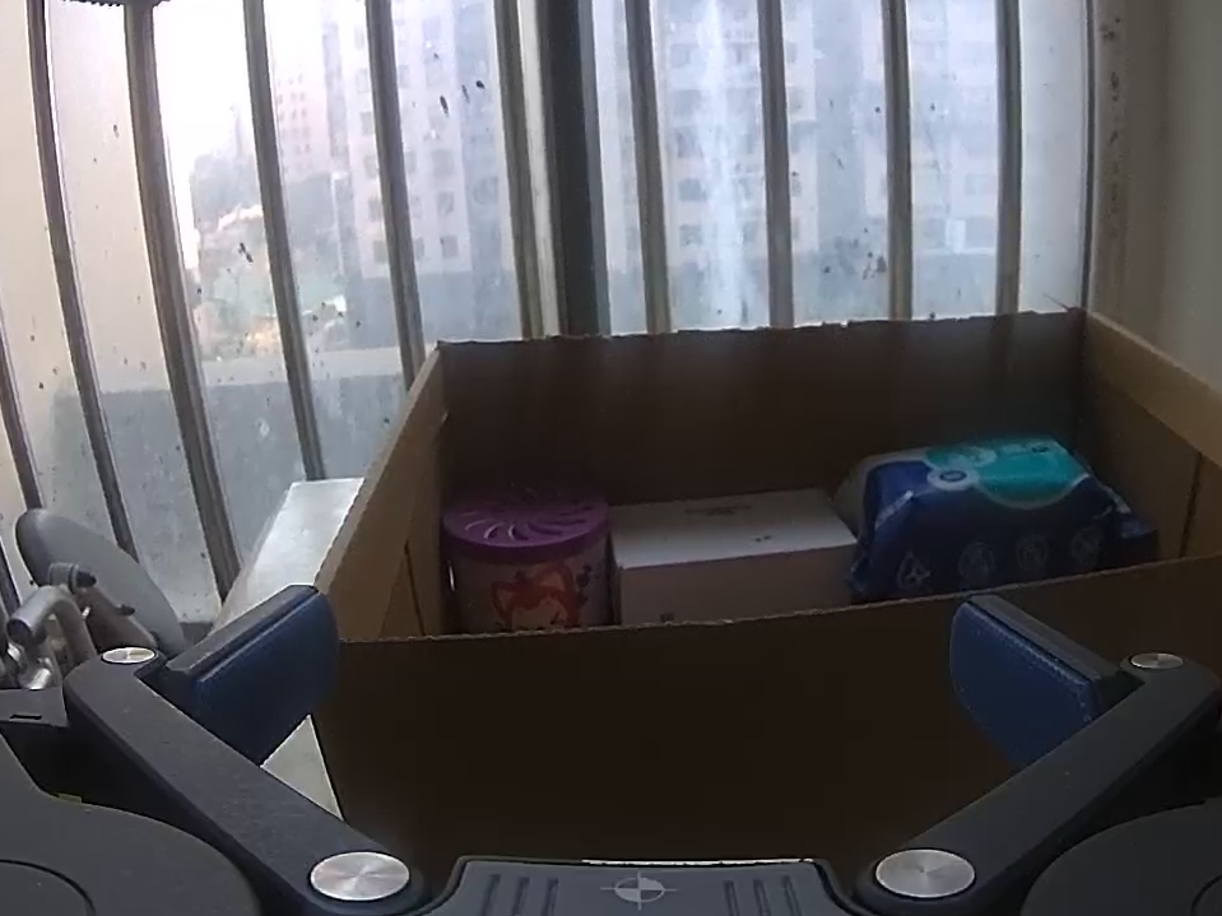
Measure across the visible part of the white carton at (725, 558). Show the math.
Physical size ≈ 8.6 cm
Opposite edges: (614, 568), (853, 547)
Size in the image = √((853 - 614)² + (568 - 547)²) = 240 px
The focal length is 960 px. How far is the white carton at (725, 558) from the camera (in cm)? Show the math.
Depth = focal length · physical size / size in the image = 960 · 8.6 / 240 = 34.4 cm
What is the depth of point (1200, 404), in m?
0.29
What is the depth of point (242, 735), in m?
0.11
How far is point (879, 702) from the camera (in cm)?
18.6
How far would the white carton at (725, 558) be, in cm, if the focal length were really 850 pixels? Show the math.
Depth = focal length · physical size / size in the image = 850 · 8.6 / 240 = 30.5 cm
